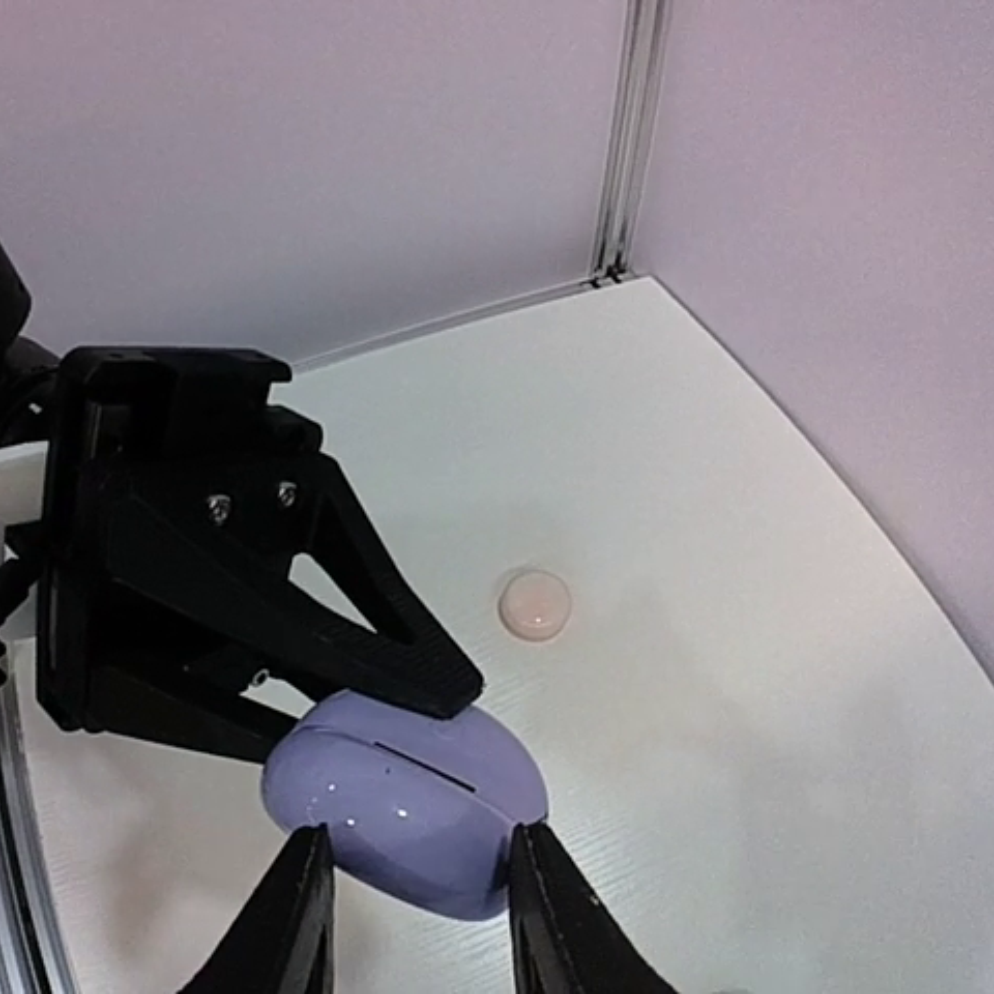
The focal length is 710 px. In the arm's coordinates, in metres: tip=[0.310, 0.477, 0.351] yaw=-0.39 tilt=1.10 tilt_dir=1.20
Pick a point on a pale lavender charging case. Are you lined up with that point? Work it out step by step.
Pale lavender charging case: at (419, 798)
Where the gripper would land if lowered vertically: (421, 866)
Gap right in the picture ≈ 0.000 m
Gap up in the picture ≈ 0.011 m
Picture right, in the arm's axes = (cos(yaw), sin(yaw)) = (cos(-0.39), sin(-0.39)) = (0.925, -0.380)
Picture up, in the arm's axes = (-sin(yaw), cos(yaw)) = (0.380, 0.925)
Move = gap right × picture right + gap up × picture up = 0.000 × (0.925, -0.380) + 0.011 × (0.380, 0.925) = (0.004, 0.010) m
Target = tip + move = (0.310, 0.477) + (0.004, 0.010) = (0.314, 0.487) m
Length of the move = √(0.004² + 0.010²) = 0.011 m
Lined up (within 0.02 m)? 0.011 < 0.02, so yes
